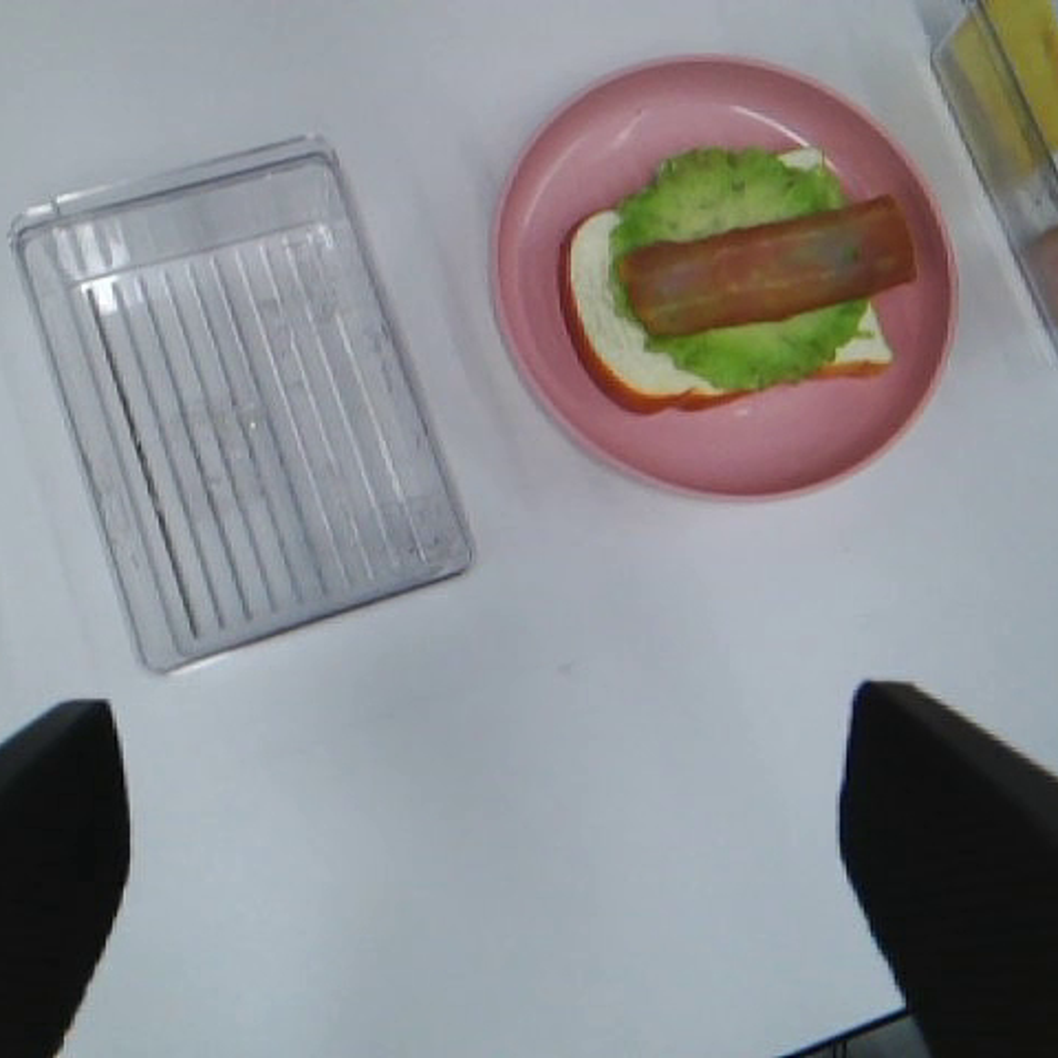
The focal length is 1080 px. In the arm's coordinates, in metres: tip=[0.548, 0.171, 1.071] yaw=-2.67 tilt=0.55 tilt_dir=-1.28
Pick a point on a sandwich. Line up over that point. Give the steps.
Sandwich: at (719, 287)
Spot straight below the gripper: (371, 697)
Offset right in the image: about 0.143 m
Offset up in the image: about 0.175 m
Image right, in the arm's axes = (cos(yaw), sin(yaw)) = (cos(-2.67), sin(-2.67)) = (-0.891, -0.454)
Image up, in the arm's axes = (-sin(yaw), cos(yaw)) = (0.454, -0.891)
Move = offset right * image right + offset up * image up = 0.143 * (-0.891, -0.454) + 0.175 * (0.454, -0.891) = (-0.048, -0.221) m
Goal = tip + move = (0.548, 0.171) + (-0.048, -0.221) = (0.500, -0.050) m
Distance to move = sqrt((-0.048)^2 + (-0.221)^2) = 0.226 m
Lined up to begin with (within 0.02 m)? 0.226 >= 0.02, so no
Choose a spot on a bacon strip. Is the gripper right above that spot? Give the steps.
Bacon strip: at (779, 270)
Spot straight below the gripper: (371, 697)
Offset right in the image: about 0.167 m
Offset up in the image: about 0.183 m
Image right, in the arm's axes = (cos(yaw), sin(yaw)) = (cos(-2.67), sin(-2.67)) = (-0.891, -0.454)
Image up, in the arm's axes = (-sin(yaw), cos(yaw)) = (0.454, -0.891)
Move = offset right * image right + offset up * image up = 0.167 * (-0.891, -0.454) + 0.183 * (0.454, -0.891) = (-0.066, -0.239) m
Goal = tip + move = (0.548, 0.171) + (-0.066, -0.239) = (0.482, -0.068) m
Distance to move = sqrt((-0.066)^2 + (-0.239)^2) = 0.248 m
Lined up (within 0.02 m)? 0.248 >= 0.02, so no
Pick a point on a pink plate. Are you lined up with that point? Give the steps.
Pink plate: at (787, 439)
Spot straight below the gripper: (371, 697)
Offset right in the image: about 0.182 m
Offset up in the image: about 0.116 m
Image right, in the arm's axes = (cos(yaw), sin(yaw)) = (cos(-2.67), sin(-2.67)) = (-0.891, -0.454)
Image up, in the arm's axes = (-sin(yaw), cos(yaw)) = (0.454, -0.891)
Move = offset right * image right + offset up * image up = 0.182 * (-0.891, -0.454) + 0.116 * (0.454, -0.891) = (-0.109, -0.186) m
Goal = tip + move = (0.548, 0.171) + (-0.109, -0.186) = (0.439, -0.015) m
Distance to move = sqrt((-0.109)^2 + (-0.186)^2) = 0.216 m
Lined up (within 0.02 m)? 0.216 >= 0.02, so no
